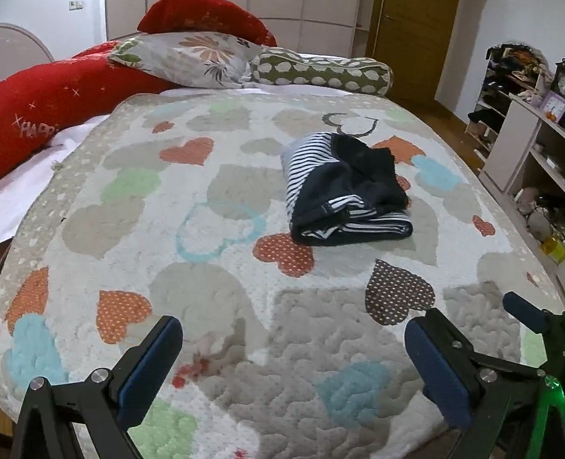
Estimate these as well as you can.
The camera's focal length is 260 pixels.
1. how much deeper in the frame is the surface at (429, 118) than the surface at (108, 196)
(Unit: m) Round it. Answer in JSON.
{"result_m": 1.97}
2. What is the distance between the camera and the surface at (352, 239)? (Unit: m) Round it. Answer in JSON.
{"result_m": 0.27}
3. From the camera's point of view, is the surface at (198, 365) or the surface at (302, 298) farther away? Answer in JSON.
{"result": "surface at (302, 298)"}
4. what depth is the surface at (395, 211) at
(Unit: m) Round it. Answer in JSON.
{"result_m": 0.29}
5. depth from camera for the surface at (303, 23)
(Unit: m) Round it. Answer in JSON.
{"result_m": 1.63}
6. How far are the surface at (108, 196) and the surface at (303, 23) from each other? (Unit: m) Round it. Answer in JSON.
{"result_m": 2.11}
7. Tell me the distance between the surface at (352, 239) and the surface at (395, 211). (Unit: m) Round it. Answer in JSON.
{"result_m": 0.07}
